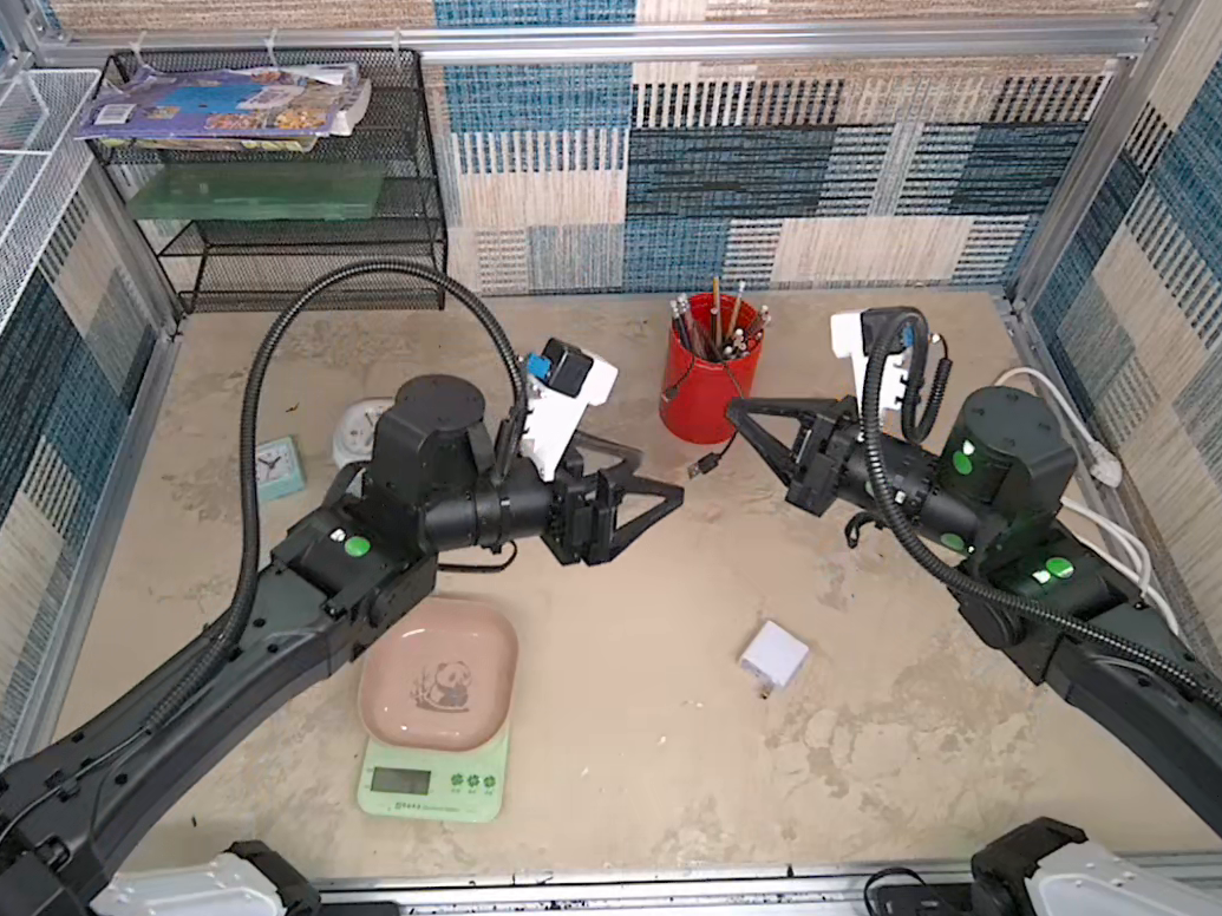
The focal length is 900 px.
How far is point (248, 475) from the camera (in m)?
0.571
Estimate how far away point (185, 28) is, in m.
0.946
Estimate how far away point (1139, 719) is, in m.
0.500
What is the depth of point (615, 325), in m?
1.213
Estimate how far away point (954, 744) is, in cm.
85.9
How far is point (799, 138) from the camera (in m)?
1.088
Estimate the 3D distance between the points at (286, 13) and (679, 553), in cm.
71.5
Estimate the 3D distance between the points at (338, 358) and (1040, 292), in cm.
96.2
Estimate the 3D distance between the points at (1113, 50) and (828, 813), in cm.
84.6
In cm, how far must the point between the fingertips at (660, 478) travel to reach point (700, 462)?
4.4
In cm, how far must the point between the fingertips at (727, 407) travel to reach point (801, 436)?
6.4
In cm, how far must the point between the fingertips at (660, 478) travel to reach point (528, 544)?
11.6
